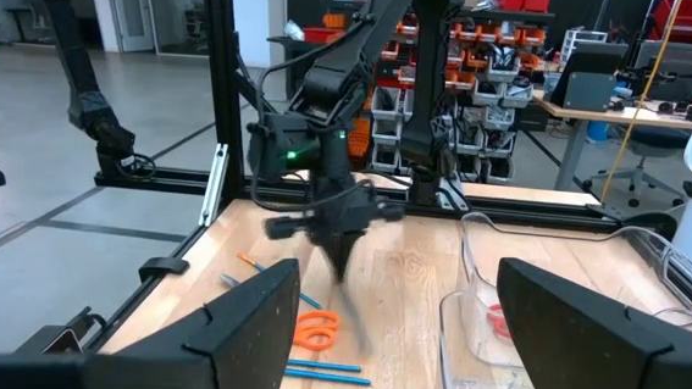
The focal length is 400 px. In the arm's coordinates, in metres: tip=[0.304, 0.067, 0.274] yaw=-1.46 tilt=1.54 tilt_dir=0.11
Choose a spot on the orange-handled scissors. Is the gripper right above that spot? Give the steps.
Orange-handled scissors: pixel (321, 329)
Going straight down, the gripper lands: below the image
Gap right in the image ≈ -0.049 m
Gap up in the image ≈ 0.273 m
Image right, in the arm's axes = (cos(yaw), sin(yaw)) = (cos(-1.46), sin(-1.46)) = (0.111, -0.994)
Image up, in the arm's axes = (-sin(yaw), cos(yaw)) = (0.994, 0.111)
Move = gap right × image right + gap up × image up = -0.049 × (0.111, -0.994) + 0.273 × (0.994, 0.111) = (0.266, 0.079) m
New position = tip + move = (0.304, 0.067) + (0.266, 0.079) = (0.570, 0.146) m
Distance to move = √(0.266² + 0.079²) = 0.277 m
Lined up (within 0.02 m)? 0.277 ≥ 0.02, so no
